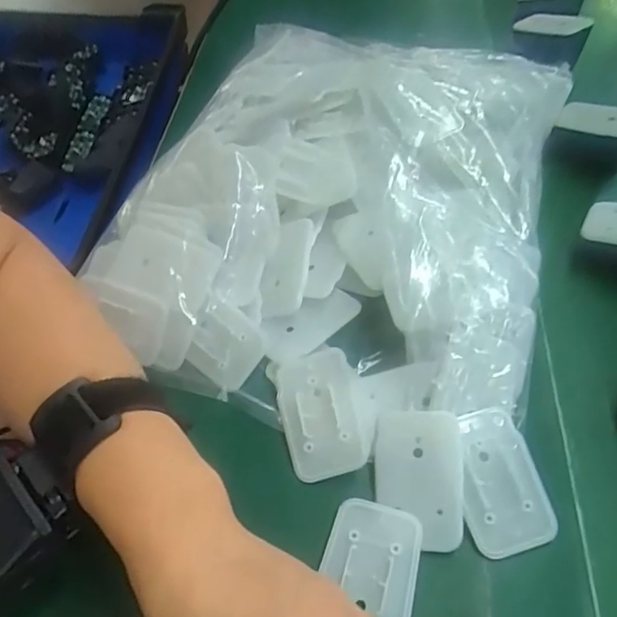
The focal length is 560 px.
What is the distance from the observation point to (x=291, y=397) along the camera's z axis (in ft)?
1.040

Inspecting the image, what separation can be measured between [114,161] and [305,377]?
1.579 feet

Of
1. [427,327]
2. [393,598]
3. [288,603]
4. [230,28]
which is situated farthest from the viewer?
[230,28]

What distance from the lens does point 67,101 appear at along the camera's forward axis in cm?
75.4

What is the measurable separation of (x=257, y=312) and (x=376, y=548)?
150 mm

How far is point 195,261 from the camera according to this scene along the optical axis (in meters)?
0.343

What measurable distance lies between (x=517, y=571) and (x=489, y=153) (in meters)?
0.251

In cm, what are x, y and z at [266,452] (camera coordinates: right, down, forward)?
(-2.3, 8.1, 31.5)

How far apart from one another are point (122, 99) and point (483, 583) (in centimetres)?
74.0

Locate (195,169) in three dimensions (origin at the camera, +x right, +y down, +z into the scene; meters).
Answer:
(-0.075, -0.092, 0.370)

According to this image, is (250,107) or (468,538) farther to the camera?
(250,107)

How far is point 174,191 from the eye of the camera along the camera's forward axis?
36.8cm

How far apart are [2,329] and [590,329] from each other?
336 mm

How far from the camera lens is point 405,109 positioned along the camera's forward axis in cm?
38.2

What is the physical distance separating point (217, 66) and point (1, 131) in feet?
1.015

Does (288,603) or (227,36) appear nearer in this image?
(288,603)

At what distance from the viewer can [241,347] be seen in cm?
33.8

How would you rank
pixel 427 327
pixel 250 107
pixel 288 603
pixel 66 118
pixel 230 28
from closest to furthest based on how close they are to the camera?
pixel 288 603, pixel 427 327, pixel 250 107, pixel 230 28, pixel 66 118

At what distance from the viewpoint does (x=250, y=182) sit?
0.350m

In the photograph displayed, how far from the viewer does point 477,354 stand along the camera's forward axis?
1.001 ft

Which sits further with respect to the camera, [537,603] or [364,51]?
[364,51]

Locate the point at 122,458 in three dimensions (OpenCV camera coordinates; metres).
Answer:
(-0.079, 0.064, 0.239)

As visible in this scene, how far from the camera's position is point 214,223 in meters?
0.351
